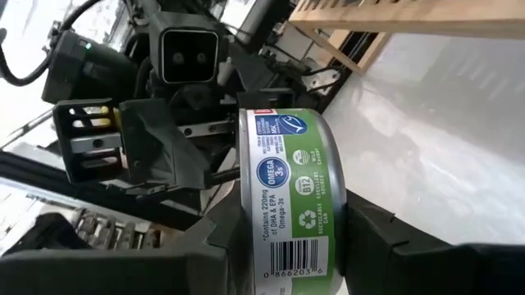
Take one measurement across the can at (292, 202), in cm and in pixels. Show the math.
True span ≈ 3.3 cm
Opposite edges: (242, 203), (345, 201)
Span in pixels = sqrt((345 - 242)^2 + (203 - 201)^2) = 103 px
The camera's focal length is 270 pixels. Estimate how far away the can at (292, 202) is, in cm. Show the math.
Distance from the camera = focal length * true span / span in pixels = 270 * 3.3 / 103 = 8.7 cm
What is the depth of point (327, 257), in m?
0.083
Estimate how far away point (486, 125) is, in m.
0.281
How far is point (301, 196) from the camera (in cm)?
8.2
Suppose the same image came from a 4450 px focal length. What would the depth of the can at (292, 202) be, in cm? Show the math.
Distance from the camera = focal length * true span / span in pixels = 4450 * 3.3 / 103 = 142.6 cm
